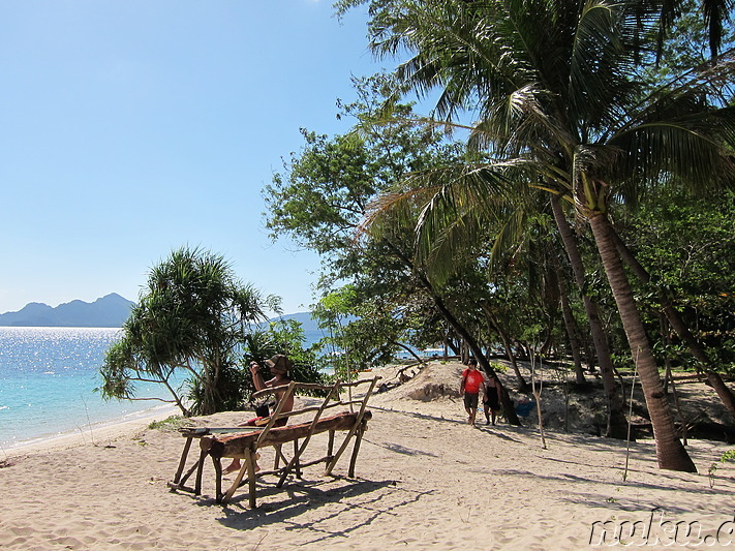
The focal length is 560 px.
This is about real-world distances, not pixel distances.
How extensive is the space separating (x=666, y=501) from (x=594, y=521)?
4.83ft

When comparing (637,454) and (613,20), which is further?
(637,454)

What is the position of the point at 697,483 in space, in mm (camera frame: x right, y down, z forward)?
(4528, 2854, 7726)

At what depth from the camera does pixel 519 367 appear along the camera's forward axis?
21393 millimetres

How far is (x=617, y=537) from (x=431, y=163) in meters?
11.6

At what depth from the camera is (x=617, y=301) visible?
8532 mm

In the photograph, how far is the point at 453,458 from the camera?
31.7ft

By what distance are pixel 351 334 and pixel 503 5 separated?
30.7ft

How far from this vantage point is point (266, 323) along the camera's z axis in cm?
1592

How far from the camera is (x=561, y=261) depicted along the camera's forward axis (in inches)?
729

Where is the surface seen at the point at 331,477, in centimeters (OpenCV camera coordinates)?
(-50, 279, 774)

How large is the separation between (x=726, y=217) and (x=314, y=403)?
10184 millimetres

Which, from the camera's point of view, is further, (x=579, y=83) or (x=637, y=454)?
(x=637, y=454)

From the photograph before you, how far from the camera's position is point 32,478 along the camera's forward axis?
23.7ft

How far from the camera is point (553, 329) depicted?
15.9 metres

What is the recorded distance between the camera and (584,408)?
15998 millimetres

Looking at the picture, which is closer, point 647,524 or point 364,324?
point 647,524

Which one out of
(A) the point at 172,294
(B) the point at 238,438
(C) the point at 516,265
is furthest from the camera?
(C) the point at 516,265

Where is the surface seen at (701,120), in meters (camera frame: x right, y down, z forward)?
(4.61, -2.14, 7.76)

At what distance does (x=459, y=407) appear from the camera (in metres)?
16.9

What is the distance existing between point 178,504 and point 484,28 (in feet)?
27.8

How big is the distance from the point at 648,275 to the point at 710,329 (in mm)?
2023

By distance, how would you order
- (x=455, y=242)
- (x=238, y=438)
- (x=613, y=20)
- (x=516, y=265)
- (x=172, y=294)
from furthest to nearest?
(x=516, y=265) → (x=172, y=294) → (x=455, y=242) → (x=613, y=20) → (x=238, y=438)
